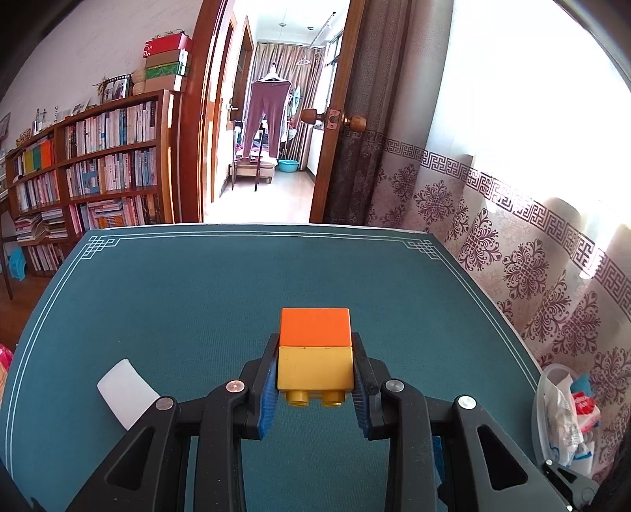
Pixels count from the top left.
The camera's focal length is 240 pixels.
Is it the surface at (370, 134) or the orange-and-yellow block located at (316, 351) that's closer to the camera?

The orange-and-yellow block located at (316, 351)

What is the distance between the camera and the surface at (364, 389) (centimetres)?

7.8 centimetres

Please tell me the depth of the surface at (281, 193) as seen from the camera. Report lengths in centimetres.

296.5 centimetres

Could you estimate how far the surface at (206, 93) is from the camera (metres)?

0.934 metres

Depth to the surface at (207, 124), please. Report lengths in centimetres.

110.0 centimetres

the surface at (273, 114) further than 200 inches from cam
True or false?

False

